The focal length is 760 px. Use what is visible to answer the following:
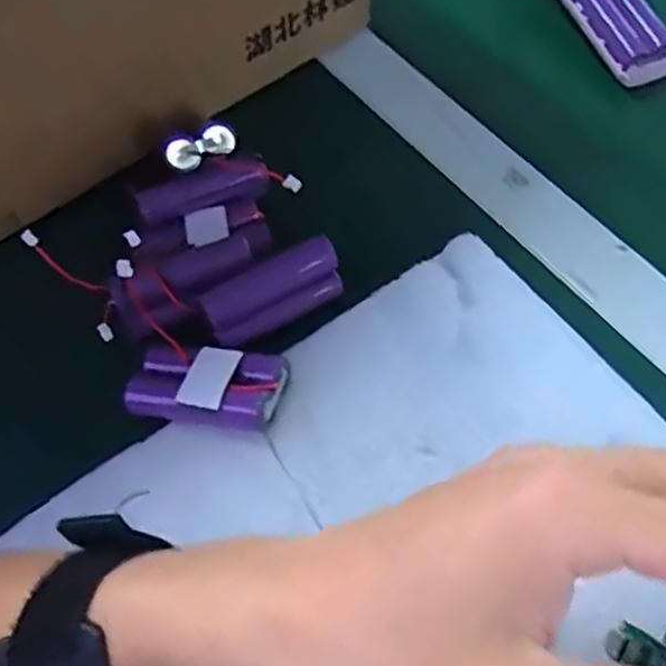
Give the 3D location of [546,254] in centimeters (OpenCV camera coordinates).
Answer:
(10.7, -3.9, 37.8)

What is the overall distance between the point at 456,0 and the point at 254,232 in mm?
292

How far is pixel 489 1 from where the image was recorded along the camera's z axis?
549mm

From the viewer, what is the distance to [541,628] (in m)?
0.17

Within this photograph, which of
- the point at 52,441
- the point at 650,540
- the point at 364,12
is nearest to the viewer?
the point at 650,540

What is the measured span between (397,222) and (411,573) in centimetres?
22.7

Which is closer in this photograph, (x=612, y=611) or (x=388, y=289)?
(x=612, y=611)

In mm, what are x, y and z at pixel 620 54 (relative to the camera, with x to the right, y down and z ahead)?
(170, -165, 444)

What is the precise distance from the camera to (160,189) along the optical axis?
0.37 m

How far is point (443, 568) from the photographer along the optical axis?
18.1 centimetres

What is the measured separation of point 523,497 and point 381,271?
0.20 m

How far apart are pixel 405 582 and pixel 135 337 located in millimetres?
230

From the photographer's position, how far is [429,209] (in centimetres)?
38.4

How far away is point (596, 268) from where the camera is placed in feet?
1.24

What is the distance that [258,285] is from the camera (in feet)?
1.14

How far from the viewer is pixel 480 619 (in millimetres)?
174

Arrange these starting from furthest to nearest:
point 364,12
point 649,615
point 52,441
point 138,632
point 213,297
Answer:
1. point 364,12
2. point 52,441
3. point 213,297
4. point 649,615
5. point 138,632

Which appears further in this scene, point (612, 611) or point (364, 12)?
point (364, 12)

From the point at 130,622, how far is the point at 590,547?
0.12 m

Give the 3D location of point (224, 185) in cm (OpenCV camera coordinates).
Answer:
(-5.4, -7.4, 38.2)

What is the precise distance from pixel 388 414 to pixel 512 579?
170mm

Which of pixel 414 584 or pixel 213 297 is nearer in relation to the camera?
pixel 414 584

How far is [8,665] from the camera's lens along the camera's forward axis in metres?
0.20
